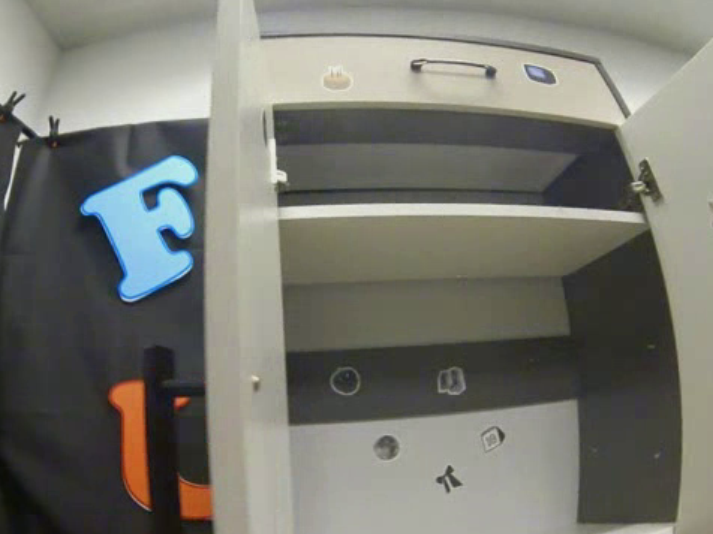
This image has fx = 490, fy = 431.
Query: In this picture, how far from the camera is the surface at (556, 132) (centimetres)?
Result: 52.9 centimetres
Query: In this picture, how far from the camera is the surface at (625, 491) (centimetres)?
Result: 47.8 centimetres
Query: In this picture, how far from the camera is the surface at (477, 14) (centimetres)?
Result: 199.2 centimetres
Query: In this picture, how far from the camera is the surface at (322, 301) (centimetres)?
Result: 64.1 centimetres
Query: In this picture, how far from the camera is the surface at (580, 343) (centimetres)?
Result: 63.3 centimetres
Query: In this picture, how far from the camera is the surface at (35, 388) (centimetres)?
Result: 64.0 centimetres
